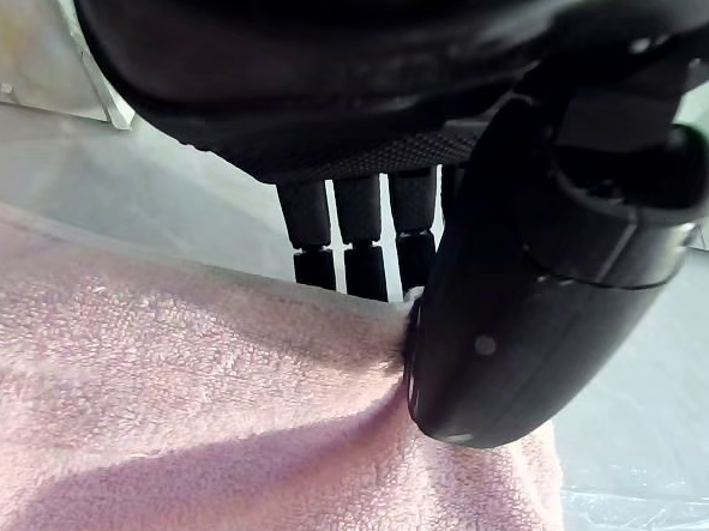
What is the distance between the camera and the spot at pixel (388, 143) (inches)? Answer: ~2.6 in
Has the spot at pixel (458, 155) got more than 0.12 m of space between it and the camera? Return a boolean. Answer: false
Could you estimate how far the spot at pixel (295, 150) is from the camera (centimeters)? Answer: ~6.9 cm
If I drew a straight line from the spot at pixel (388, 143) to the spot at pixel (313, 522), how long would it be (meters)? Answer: ~0.092 m
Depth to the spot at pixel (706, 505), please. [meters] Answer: ~0.185 m
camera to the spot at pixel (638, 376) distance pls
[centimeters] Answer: ~22.4 cm
